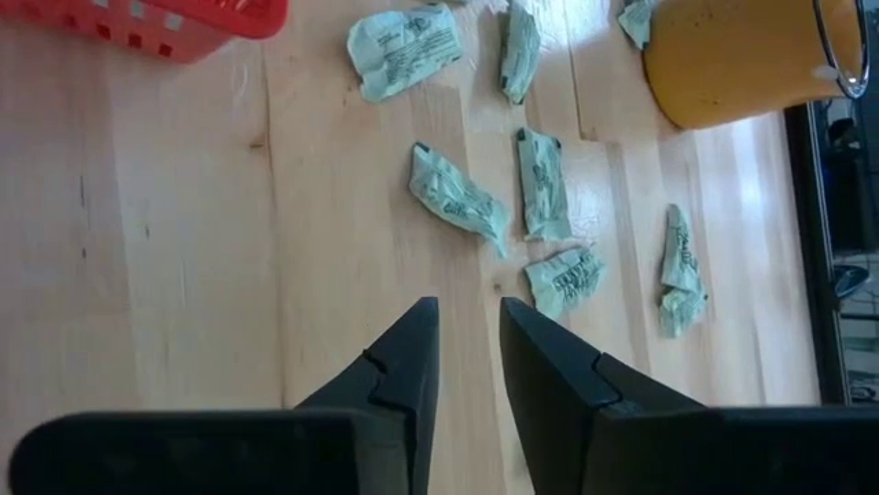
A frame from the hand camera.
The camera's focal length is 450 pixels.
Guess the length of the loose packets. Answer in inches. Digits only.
2.2
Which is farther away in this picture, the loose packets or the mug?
mug
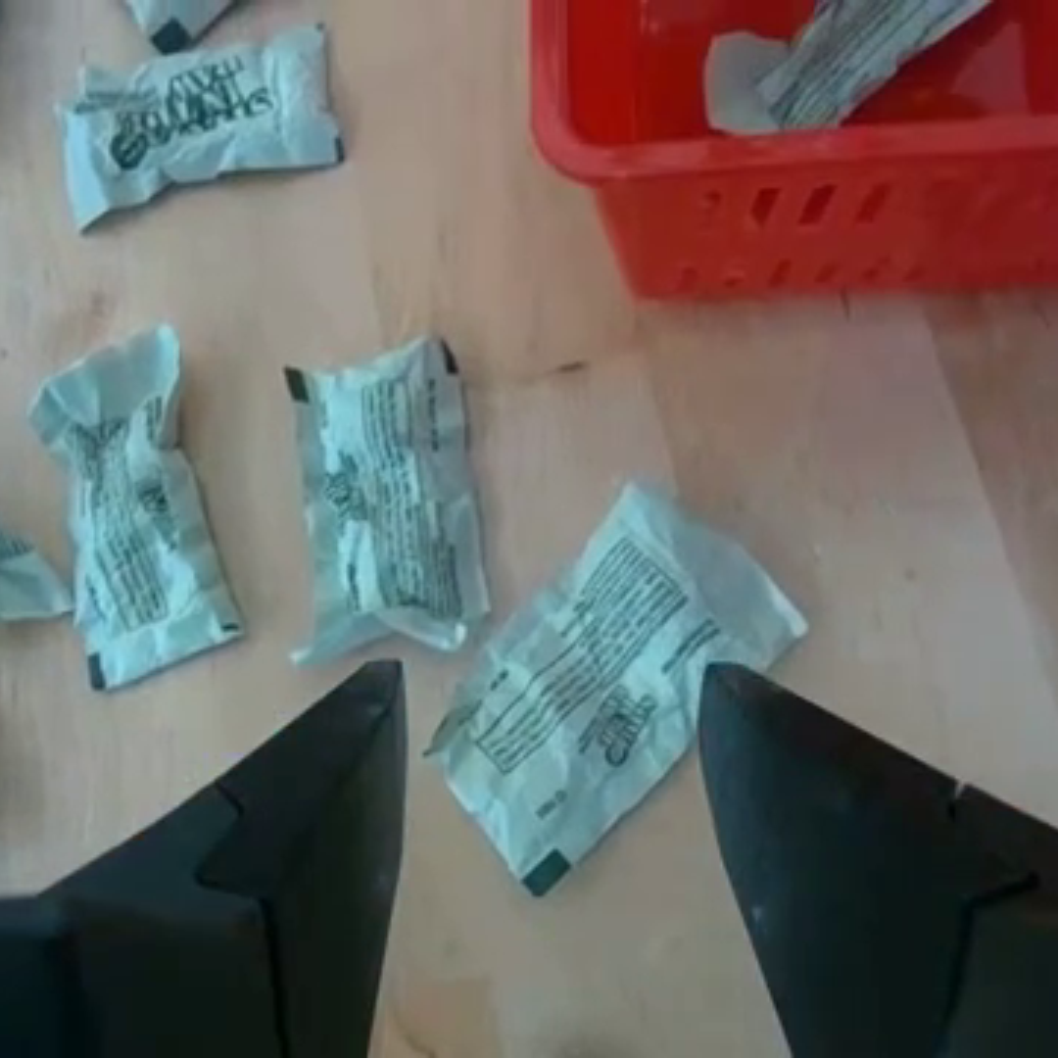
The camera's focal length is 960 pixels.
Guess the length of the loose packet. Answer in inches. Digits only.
2.3
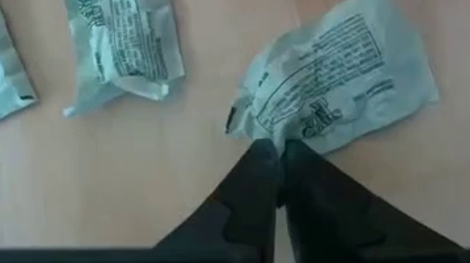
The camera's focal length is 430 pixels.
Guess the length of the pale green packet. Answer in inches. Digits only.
2.1
